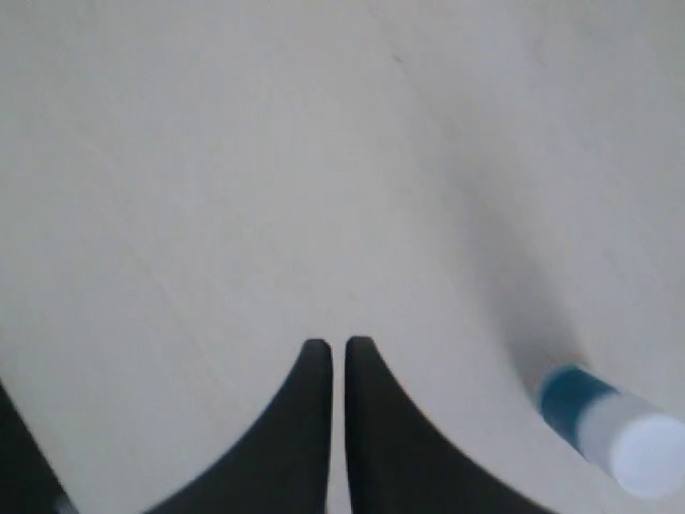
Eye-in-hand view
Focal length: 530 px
camera-to-spot at pixel x=653, y=222 distance:
280 mm
camera depth of the bottle:
227 mm
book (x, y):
not in the image
the spot at pixel x=283, y=497 distance from lens:
61 mm
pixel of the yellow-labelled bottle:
not in view
